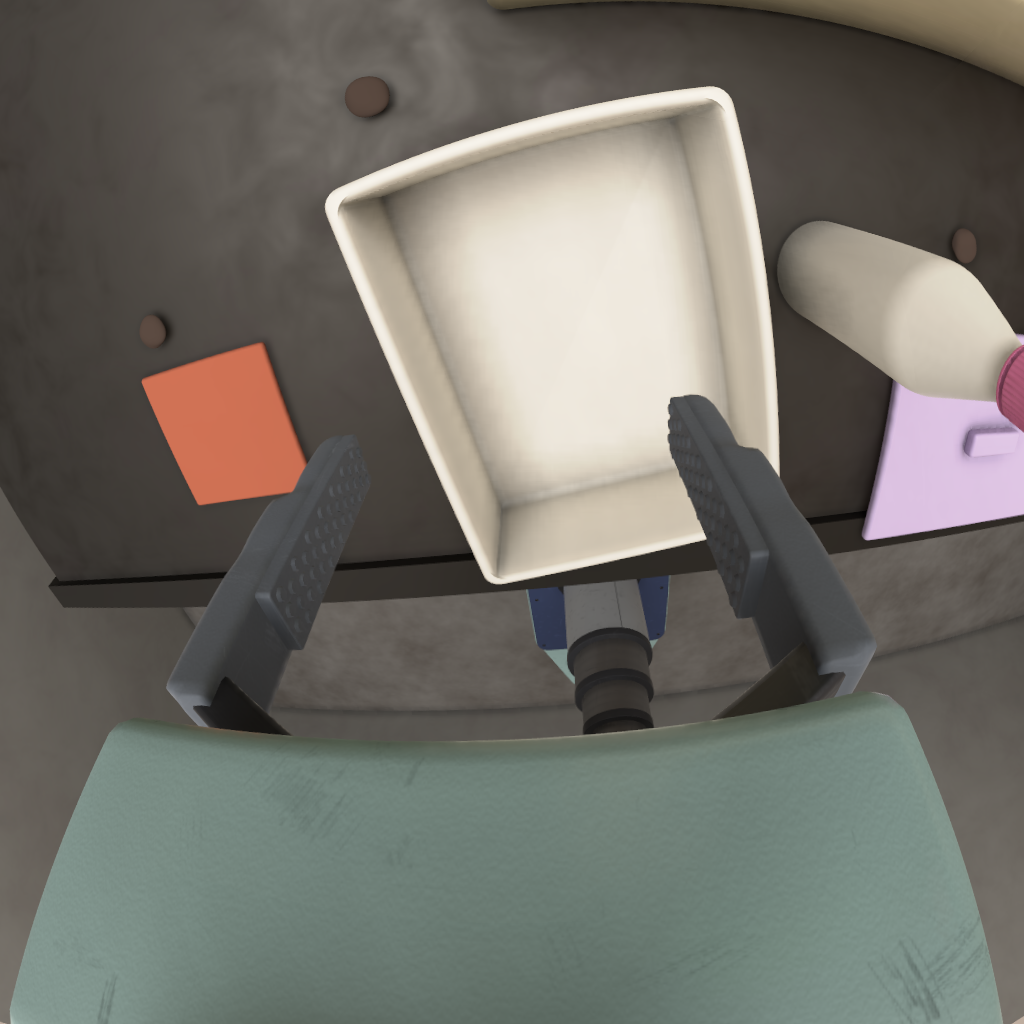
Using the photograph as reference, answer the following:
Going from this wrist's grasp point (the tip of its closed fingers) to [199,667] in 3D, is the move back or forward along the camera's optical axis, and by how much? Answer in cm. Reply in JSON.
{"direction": "back", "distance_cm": 6.2}

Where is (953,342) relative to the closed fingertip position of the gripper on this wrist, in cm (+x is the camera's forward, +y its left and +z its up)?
(2.3, -18.6, 5.3)

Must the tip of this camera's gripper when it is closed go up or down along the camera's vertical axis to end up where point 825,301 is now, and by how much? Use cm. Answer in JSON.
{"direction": "up", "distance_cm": 9.9}

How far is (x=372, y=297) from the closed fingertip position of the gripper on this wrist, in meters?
0.152

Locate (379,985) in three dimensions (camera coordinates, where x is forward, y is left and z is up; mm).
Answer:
(25, 9, -33)

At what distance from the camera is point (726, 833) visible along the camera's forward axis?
0.031m

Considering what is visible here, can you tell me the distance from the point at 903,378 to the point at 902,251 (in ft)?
0.216

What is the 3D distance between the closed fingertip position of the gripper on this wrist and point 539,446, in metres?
0.247

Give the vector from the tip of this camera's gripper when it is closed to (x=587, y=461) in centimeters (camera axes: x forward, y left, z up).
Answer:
(25.1, -5.6, 1.9)

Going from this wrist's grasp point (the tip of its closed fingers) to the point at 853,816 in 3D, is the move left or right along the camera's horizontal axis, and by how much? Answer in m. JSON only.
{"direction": "right", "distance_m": 0.026}

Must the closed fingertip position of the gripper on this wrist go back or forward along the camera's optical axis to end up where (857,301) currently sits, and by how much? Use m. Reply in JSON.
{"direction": "forward", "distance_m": 0.075}

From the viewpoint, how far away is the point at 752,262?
21.9 centimetres

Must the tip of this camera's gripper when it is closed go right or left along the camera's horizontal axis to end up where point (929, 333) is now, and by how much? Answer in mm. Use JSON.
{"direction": "right", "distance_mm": 181}

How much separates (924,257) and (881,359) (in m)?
0.058

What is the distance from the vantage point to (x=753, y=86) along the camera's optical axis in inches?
8.84

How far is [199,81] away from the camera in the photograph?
0.220m

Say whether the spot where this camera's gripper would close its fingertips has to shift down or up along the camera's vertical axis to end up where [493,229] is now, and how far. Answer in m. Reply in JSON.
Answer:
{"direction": "up", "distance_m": 0.154}

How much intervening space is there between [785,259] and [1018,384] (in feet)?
0.630

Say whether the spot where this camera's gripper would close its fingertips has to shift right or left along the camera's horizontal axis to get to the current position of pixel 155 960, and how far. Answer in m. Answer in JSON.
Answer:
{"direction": "left", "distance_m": 0.029}

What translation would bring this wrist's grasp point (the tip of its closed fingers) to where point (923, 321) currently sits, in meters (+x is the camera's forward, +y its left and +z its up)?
(0.035, -0.180, 0.065)
